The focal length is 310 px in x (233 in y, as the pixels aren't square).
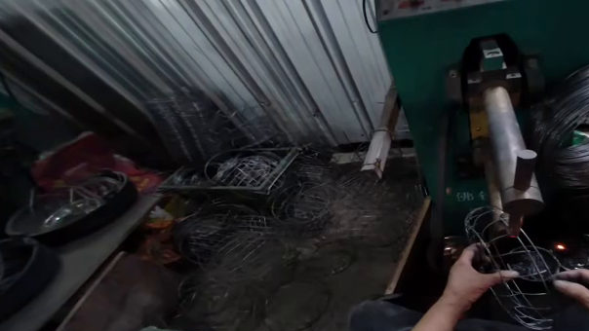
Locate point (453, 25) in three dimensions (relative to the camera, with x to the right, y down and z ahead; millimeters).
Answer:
(249, -300, 467)

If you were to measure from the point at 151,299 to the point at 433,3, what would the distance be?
1592 mm

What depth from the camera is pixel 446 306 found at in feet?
1.19

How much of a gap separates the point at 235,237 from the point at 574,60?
1369 millimetres

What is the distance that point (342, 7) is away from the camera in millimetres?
1088

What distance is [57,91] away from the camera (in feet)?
6.53

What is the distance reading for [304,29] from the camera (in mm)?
1208

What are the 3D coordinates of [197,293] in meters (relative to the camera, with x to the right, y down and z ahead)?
(-0.359, 0.676, 1.370)

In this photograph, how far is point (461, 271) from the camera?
15.75 inches

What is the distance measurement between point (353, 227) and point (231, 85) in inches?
38.53

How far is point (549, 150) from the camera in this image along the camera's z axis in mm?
404

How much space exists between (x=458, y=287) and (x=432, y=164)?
0.39 metres

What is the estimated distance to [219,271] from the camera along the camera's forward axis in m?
1.37

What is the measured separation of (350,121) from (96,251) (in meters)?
1.18

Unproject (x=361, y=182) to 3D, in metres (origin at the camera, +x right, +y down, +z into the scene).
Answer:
(0.298, 0.101, 1.385)

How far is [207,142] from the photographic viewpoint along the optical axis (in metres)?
1.61

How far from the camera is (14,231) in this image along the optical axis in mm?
1566
